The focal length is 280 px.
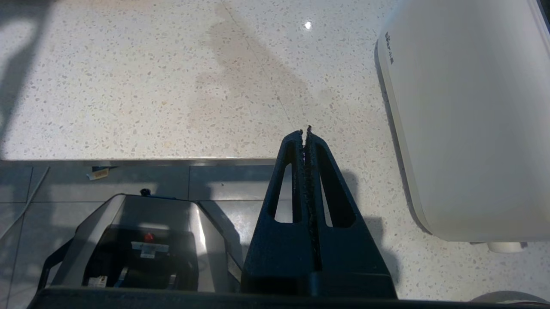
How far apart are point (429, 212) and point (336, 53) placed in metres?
0.192

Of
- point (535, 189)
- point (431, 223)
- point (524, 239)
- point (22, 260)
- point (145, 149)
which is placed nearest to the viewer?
point (535, 189)

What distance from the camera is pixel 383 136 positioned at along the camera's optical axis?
11.68 inches

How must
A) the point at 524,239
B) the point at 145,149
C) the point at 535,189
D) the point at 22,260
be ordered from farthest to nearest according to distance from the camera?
1. the point at 22,260
2. the point at 145,149
3. the point at 524,239
4. the point at 535,189

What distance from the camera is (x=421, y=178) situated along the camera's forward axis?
243 mm

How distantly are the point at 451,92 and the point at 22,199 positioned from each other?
4.521 feet

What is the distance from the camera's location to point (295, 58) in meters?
0.311

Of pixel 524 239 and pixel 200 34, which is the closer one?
pixel 524 239

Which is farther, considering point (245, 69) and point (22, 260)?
point (22, 260)

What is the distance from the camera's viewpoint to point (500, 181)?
0.171 metres

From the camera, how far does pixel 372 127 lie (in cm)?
29.8

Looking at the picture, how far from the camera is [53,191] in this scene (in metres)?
1.048

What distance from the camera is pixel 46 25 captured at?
30.8 centimetres

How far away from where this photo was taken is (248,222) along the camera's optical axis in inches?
41.76

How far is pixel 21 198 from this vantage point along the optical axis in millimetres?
1031

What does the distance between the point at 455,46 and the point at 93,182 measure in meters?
1.218

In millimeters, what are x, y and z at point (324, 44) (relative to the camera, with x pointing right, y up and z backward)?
(54, 128, -316)

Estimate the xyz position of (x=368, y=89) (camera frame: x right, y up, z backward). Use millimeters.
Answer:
(102, 74, -307)

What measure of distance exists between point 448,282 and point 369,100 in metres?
0.200

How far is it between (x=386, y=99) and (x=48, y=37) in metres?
0.380

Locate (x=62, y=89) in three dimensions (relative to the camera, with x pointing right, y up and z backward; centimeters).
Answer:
(-22.7, 7.1, -29.1)

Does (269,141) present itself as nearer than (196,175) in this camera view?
Yes

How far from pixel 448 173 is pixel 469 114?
4.7 cm
